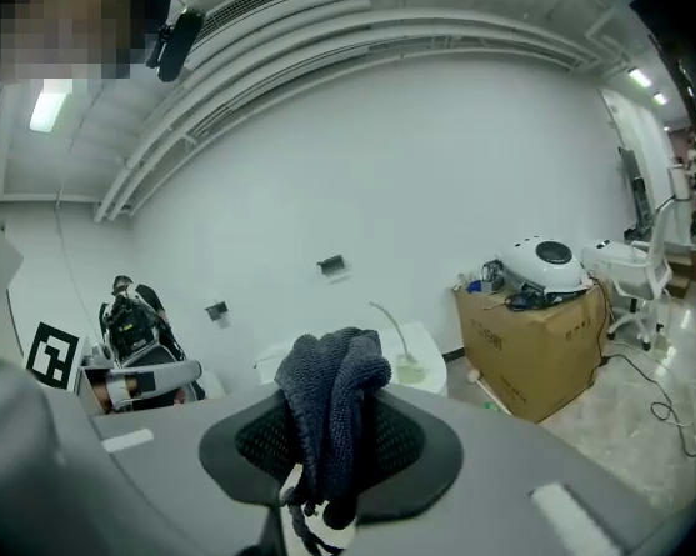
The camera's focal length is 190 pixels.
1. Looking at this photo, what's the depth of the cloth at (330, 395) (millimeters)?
82 mm
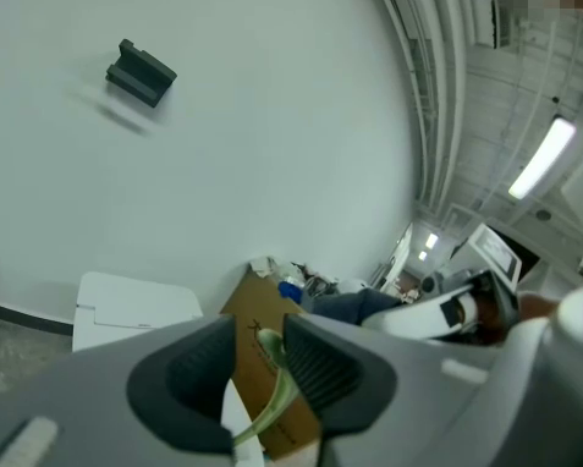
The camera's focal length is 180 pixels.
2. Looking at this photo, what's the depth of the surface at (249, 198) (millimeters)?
768 mm
